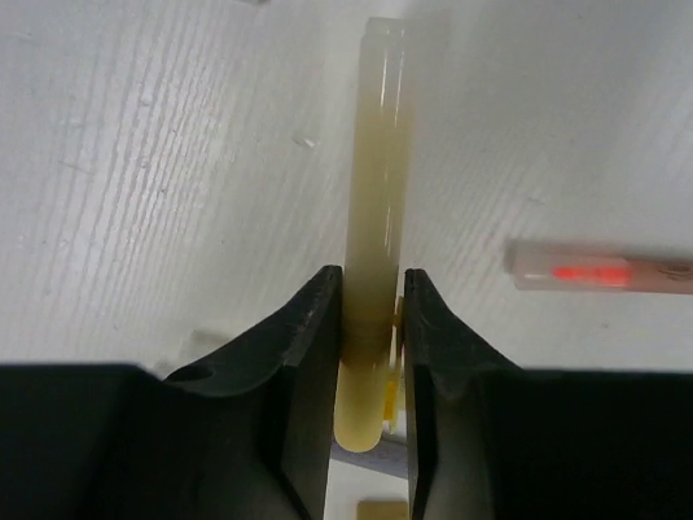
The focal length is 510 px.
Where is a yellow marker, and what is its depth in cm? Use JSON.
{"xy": [382, 160], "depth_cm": 12.8}
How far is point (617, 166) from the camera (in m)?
0.170
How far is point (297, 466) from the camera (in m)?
0.073
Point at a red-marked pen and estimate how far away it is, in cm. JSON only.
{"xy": [654, 271], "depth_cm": 18.0}
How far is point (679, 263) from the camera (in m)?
0.183
